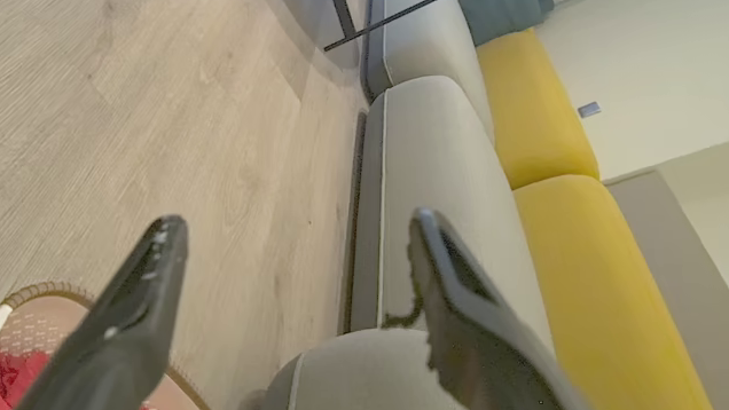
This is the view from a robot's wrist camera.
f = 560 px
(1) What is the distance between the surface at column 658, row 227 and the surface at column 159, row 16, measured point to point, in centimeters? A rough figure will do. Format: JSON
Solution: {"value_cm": 203}
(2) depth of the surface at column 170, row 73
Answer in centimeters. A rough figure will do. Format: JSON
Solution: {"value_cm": 92}
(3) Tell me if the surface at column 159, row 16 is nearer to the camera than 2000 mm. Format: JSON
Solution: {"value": true}
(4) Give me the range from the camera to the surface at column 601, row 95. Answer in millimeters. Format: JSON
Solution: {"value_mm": 2942}
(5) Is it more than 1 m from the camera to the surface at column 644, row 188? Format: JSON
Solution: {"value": true}
